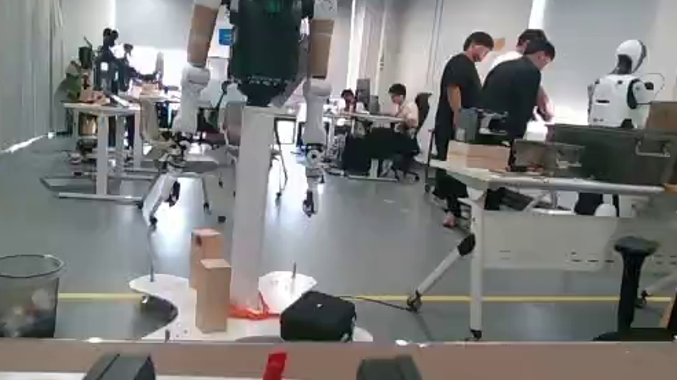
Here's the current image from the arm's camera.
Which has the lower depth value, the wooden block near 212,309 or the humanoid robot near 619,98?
wooden block
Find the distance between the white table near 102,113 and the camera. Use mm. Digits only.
4050
